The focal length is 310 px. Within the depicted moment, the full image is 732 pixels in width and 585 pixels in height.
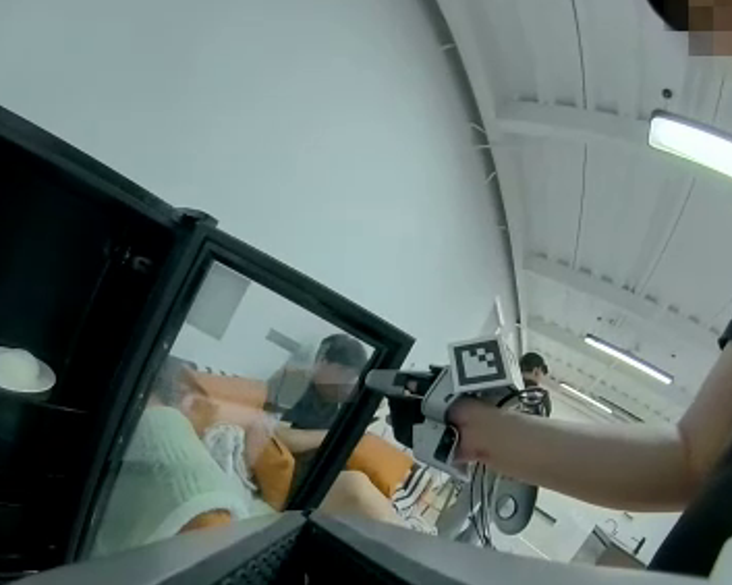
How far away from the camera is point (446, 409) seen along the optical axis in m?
0.328

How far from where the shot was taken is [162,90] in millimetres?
721

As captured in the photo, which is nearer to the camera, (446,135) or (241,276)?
(241,276)

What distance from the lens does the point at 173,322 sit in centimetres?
40.8

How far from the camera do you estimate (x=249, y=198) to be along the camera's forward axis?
3.400ft

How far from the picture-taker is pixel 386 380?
0.399 m

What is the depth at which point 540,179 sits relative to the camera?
2.489 m

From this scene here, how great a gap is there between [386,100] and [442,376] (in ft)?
4.876

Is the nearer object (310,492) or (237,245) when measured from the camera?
(237,245)

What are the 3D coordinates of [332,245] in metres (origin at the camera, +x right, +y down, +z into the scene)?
(-0.144, -0.211, 1.415)

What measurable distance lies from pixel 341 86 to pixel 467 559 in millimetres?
1483

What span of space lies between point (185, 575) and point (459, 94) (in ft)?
7.851

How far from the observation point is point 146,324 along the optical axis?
15.10 inches

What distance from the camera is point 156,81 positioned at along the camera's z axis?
0.699 metres

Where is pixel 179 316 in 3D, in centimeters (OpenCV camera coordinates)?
(-27.5, 2.8, 41.2)

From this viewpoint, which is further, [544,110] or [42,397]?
[544,110]

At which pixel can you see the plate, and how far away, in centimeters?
[11, 372], 28.5 centimeters

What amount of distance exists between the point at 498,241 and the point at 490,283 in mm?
438
